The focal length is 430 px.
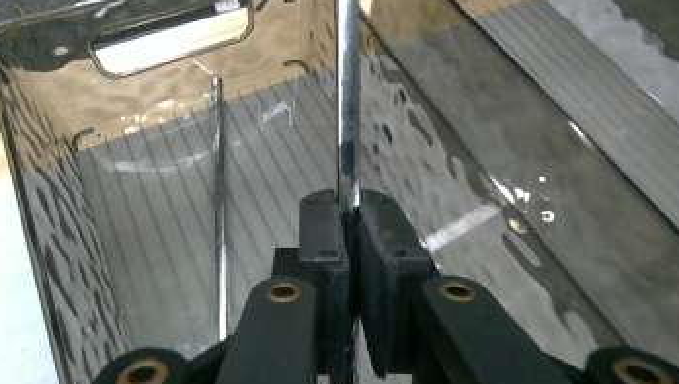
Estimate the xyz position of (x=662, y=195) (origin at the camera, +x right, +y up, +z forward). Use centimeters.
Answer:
(18.5, -0.2, 25.5)

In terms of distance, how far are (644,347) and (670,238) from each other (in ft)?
0.185

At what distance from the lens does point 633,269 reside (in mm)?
175

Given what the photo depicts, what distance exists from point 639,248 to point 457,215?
0.220 feet

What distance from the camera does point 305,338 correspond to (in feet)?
0.197

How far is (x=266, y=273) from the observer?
205 mm

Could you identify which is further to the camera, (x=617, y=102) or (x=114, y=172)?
(x=617, y=102)

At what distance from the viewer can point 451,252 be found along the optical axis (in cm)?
20.3

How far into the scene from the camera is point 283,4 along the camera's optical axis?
0.766 feet

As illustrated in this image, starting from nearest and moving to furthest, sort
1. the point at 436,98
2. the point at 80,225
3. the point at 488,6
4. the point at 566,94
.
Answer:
the point at 80,225, the point at 436,98, the point at 566,94, the point at 488,6

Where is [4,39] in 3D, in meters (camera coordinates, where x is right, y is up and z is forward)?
(-0.145, 0.066, 0.173)

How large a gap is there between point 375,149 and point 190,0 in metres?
0.121

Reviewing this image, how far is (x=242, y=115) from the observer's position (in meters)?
0.249

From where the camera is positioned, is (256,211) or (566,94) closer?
(256,211)

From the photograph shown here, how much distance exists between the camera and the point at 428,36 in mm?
231

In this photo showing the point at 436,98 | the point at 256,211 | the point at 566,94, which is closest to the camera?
the point at 256,211

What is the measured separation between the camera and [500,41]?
30.7cm

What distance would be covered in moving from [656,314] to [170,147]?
0.239 m

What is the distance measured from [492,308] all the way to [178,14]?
20.6 cm

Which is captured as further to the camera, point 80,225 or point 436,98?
point 436,98

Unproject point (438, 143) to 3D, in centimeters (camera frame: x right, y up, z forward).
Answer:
(4.0, 2.0, 17.9)

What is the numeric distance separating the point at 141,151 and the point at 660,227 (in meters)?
0.239

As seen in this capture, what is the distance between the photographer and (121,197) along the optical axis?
0.708 ft
